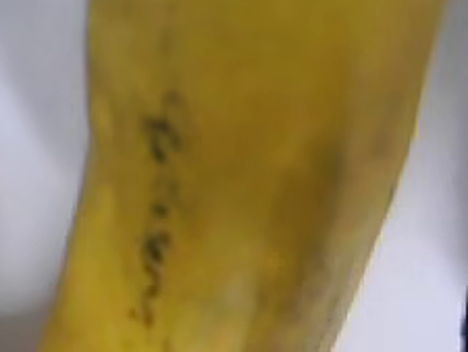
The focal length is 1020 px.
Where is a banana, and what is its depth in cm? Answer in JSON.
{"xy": [254, 103], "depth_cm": 10.4}
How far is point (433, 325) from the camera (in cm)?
14.9
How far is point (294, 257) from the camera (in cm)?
11.0
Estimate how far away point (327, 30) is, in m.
0.100
